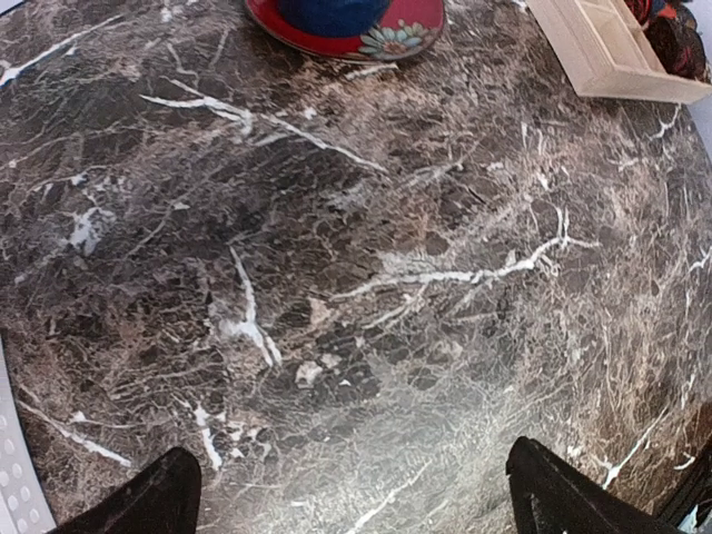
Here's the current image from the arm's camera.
What's the z-distance of the point at (51, 236) from the camera?
A: 18.7 centimeters
B: 31.1 centimeters
C: 51.8 centimeters
D: 86.1 centimeters
Answer:
A
Estimate how far from the lens the point at (614, 186) is.
A: 9.4 centimeters
B: 28.8 centimeters
C: 16.5 centimeters
Answer:
B
Is the point at (131, 501) farther from the camera than the point at (418, 283)?
A: No
B: Yes
Answer:
A
How far into the scene is the point at (285, 466), counting from the camera?
A: 20.0 centimeters
B: 39.3 centimeters
Answer:
A
camera to the point at (344, 229) distance pls
A: 11.1 centimeters
B: 22.7 centimeters
Answer:
B
Estimate depth: the point at (310, 102).
A: 23.4 centimeters
B: 37.2 centimeters
C: 14.7 centimeters
Answer:
A
